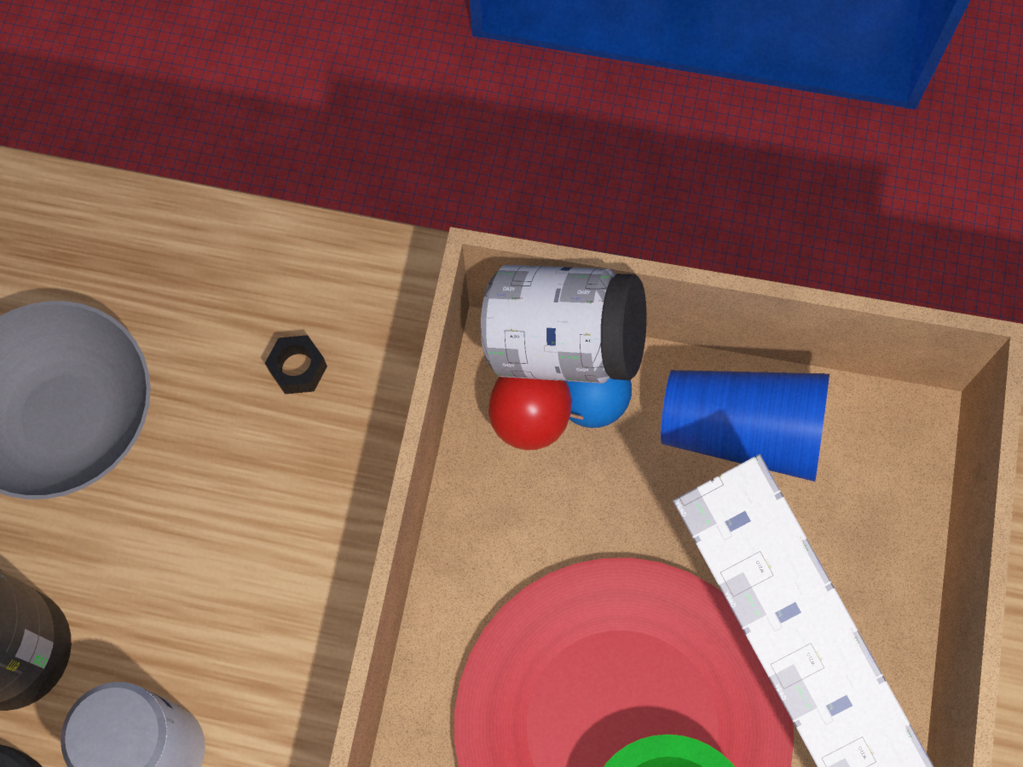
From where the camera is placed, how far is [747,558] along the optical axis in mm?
849

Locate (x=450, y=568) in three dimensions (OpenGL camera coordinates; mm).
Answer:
(-44, -135, -1050)

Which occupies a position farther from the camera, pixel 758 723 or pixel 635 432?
pixel 635 432

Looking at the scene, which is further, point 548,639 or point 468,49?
point 468,49

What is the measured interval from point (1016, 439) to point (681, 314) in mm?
247

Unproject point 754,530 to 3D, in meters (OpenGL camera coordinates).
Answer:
(0.143, -0.086, -0.850)

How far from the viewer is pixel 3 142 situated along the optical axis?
6.810 ft

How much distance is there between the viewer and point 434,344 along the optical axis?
0.98 meters

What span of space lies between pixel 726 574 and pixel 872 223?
1271 millimetres

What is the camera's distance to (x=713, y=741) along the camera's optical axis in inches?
39.53

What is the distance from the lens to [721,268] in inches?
78.65

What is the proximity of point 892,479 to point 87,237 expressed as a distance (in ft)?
2.12

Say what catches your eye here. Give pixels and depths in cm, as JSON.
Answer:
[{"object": "nut", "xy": [290, 349], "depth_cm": 109.6}, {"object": "bowl", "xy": [66, 398], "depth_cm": 109.4}]

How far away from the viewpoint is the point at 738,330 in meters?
1.06

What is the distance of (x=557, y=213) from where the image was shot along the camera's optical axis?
2.03 m

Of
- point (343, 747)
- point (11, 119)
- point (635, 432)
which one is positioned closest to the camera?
point (343, 747)

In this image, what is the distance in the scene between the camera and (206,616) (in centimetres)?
104.4

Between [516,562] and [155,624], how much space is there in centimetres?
26.4
